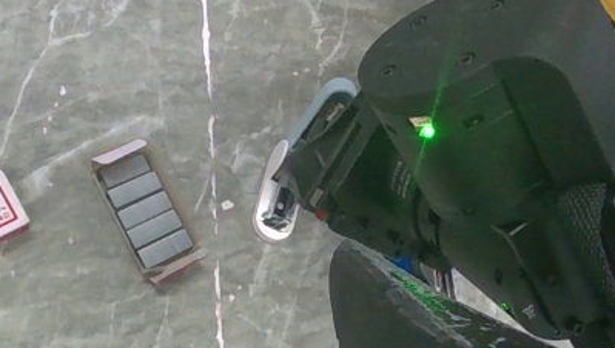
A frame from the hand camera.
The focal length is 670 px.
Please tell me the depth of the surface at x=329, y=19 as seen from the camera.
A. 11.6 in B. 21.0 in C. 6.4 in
B
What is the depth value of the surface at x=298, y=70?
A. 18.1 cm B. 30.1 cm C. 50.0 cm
C
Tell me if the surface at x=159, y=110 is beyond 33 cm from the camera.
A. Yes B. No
A
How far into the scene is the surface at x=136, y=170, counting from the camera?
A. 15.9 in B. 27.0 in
A
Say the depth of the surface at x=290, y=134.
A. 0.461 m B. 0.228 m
A
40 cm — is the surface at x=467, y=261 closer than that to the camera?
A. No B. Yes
B
